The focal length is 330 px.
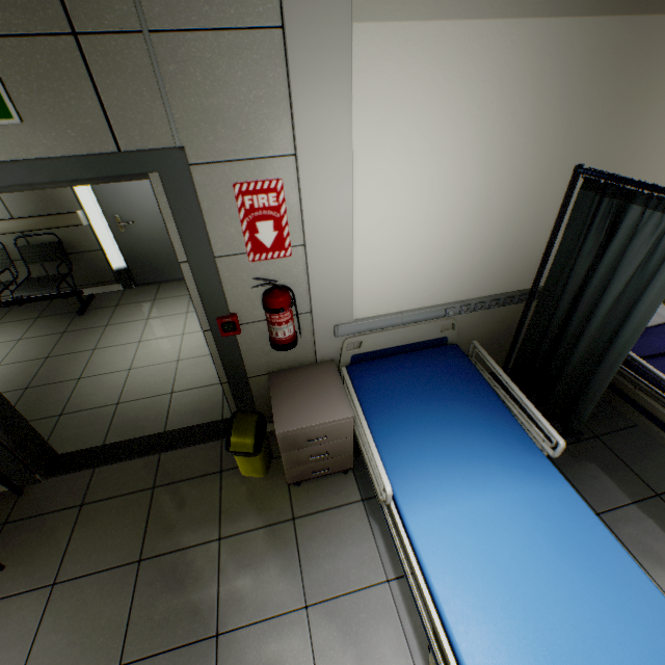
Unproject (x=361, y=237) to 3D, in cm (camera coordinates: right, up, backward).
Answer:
(18, 59, -207)

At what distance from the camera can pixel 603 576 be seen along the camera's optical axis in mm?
1506

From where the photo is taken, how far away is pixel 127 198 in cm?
440

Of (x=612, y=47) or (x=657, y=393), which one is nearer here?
(x=612, y=47)

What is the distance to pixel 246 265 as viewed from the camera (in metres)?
2.00

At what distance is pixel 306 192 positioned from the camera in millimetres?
1819

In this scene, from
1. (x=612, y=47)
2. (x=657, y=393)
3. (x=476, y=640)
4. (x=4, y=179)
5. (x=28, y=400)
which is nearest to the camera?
(x=476, y=640)

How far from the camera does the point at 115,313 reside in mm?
4543

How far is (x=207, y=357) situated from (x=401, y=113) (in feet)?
9.88

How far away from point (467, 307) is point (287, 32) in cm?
199

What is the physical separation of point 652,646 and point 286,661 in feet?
5.38

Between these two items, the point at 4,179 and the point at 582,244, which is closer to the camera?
the point at 4,179

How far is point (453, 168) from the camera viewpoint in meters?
1.96

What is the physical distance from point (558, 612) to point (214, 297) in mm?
2285

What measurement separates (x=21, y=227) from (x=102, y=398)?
2815mm

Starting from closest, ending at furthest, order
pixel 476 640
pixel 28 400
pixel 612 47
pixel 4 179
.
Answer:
pixel 476 640 < pixel 4 179 < pixel 612 47 < pixel 28 400

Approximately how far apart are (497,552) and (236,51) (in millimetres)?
2573

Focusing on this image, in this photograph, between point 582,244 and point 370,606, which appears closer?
point 370,606

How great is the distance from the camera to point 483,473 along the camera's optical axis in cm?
192

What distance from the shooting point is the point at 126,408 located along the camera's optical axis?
3174 millimetres

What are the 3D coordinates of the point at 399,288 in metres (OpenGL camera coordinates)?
(0.48, 0.31, -2.37)

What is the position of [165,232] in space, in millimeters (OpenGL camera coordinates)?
(-2382, 1432, -4750)

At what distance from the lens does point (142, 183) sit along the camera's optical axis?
14.2ft
